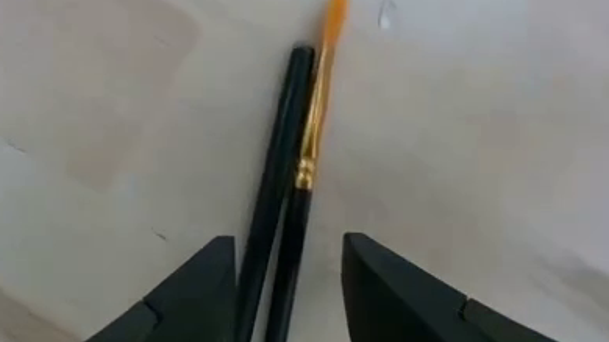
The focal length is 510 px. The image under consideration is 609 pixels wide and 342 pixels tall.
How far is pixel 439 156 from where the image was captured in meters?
0.12

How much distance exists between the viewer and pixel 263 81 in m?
0.11

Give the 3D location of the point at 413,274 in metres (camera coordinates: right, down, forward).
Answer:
(0.018, 0.017, 0.088)

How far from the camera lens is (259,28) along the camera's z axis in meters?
0.11

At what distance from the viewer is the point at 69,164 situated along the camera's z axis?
106mm

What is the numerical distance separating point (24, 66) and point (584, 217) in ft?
0.43

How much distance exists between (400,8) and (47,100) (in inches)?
3.08

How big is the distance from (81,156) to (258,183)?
0.04 meters

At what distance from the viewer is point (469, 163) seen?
11.9cm

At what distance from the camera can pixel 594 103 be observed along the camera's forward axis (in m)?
0.12

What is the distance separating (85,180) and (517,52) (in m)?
0.10

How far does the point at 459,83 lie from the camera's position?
11.6cm

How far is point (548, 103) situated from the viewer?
0.12m

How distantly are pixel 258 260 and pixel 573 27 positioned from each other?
0.283ft

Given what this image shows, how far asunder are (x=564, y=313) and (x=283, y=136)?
0.08 meters

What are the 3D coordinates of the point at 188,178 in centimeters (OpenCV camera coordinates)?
(-2.6, 0.2, 11.1)

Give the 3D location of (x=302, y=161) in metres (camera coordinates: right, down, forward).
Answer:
(-0.001, -0.002, 0.112)

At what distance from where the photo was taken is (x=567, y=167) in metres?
0.12
